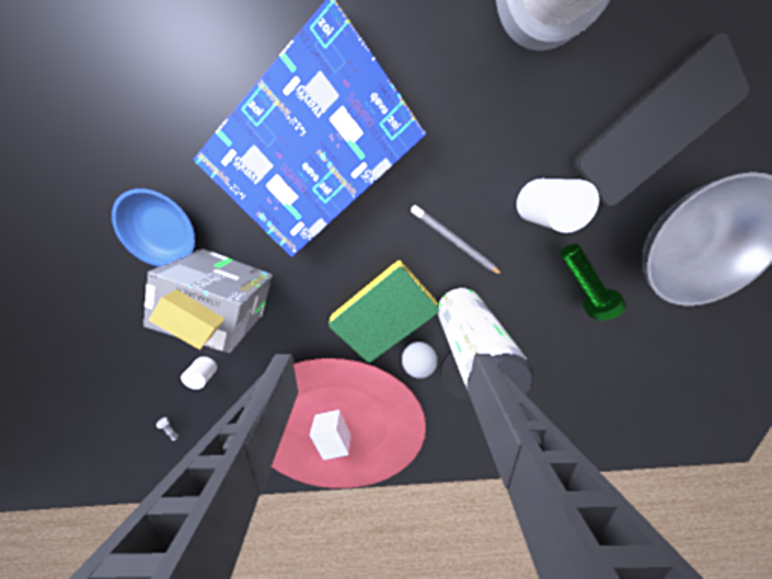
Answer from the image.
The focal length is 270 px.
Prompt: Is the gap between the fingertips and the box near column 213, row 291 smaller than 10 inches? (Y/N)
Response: Y

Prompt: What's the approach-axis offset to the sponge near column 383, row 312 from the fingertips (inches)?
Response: 7.3 inches

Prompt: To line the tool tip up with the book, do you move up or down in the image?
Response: up

